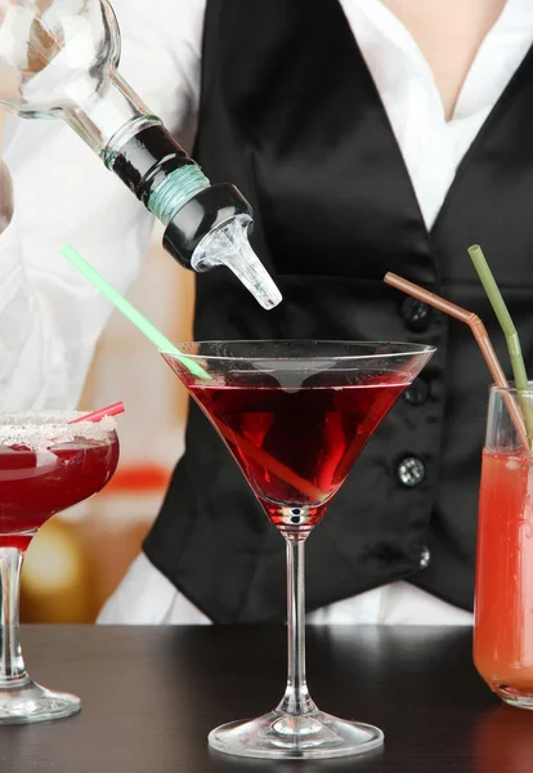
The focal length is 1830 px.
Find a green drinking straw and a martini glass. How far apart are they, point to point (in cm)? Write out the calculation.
Green drinking straw: at (131, 312), depth: about 77.8 cm
Martini glass: at (298, 485), depth: about 77.0 cm
Difference in the image plane: about 10.2 cm
Depth difference = 77.8 - 77.0 = 0.8 cm
Total distance = sqrt(difference in the image plane^2 + depth difference^2) = sqrt(10.2^2 + 0.8^2) = 10.2 cm
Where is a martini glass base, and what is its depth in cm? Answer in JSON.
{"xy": [295, 737], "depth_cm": 75.1}
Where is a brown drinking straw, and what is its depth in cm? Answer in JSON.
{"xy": [478, 336], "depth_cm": 80.3}
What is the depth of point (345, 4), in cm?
111.8
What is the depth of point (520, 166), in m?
1.08
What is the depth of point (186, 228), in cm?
75.1
